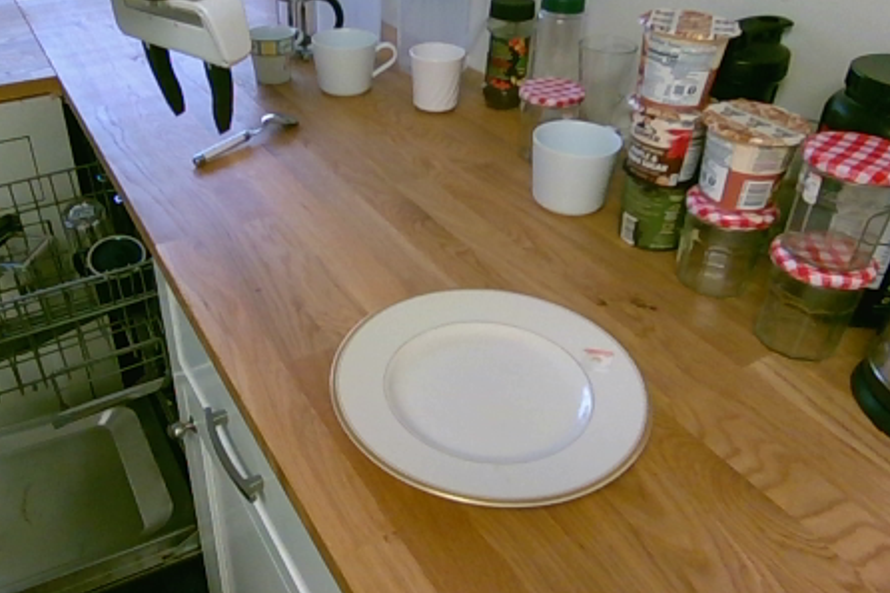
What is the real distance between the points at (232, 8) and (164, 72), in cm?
17.2
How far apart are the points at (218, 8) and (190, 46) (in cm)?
7.7
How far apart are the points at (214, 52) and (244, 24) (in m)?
0.04
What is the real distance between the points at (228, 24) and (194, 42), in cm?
6.0
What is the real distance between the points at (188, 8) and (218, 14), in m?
0.05
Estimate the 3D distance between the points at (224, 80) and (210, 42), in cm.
6.1
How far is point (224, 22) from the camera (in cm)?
80.6
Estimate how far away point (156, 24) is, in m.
0.88
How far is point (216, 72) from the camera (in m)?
0.87
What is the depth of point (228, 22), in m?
0.81
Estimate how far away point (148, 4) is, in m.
0.87
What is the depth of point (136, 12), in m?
0.90
